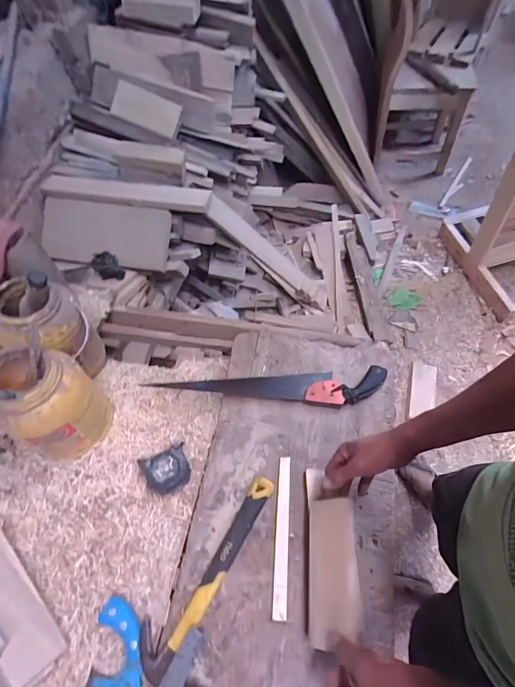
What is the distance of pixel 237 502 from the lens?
636 millimetres

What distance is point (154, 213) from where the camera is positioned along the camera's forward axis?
1.278 m

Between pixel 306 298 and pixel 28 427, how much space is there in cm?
129.0

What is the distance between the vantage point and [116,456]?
2.302ft

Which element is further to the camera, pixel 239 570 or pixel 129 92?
pixel 129 92

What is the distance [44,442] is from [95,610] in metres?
0.290

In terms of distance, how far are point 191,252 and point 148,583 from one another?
102.9 centimetres

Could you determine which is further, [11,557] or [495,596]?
[11,557]

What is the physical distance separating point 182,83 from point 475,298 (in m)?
1.577

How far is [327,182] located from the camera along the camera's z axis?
211.8cm

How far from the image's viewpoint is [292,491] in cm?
63.6

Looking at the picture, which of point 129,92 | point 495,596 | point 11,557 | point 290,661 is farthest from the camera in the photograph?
point 129,92

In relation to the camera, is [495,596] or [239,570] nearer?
[495,596]

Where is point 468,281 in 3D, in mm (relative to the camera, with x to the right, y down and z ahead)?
(1143, -320, 1931)

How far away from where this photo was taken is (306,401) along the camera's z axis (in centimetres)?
73.3

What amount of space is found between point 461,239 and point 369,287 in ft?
2.142

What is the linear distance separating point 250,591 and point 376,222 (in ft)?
6.573

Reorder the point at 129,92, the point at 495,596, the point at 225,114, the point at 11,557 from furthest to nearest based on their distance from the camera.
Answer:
the point at 225,114, the point at 129,92, the point at 11,557, the point at 495,596

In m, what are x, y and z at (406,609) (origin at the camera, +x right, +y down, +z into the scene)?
(0.488, 0.867, 1.048)

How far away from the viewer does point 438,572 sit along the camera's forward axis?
3.659 feet

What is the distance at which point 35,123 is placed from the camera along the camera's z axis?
1.241 m

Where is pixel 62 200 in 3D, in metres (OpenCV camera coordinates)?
(-0.613, -0.438, 1.253)

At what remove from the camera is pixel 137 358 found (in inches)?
50.28
